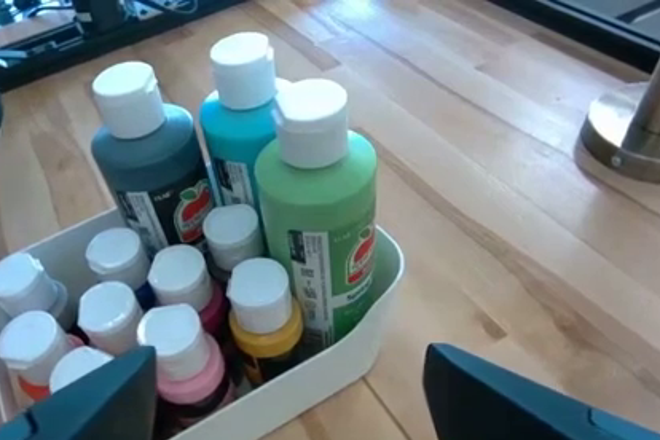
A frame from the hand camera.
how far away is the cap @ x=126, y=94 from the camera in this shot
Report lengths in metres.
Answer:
0.216 metres
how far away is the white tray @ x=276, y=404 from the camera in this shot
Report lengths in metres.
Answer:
0.261 metres
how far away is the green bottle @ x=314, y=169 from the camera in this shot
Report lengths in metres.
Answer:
0.199 metres
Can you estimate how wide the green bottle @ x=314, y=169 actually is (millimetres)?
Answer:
45 millimetres
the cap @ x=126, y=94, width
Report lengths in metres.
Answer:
0.027 metres
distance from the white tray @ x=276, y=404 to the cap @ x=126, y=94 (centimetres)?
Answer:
15.9 centimetres
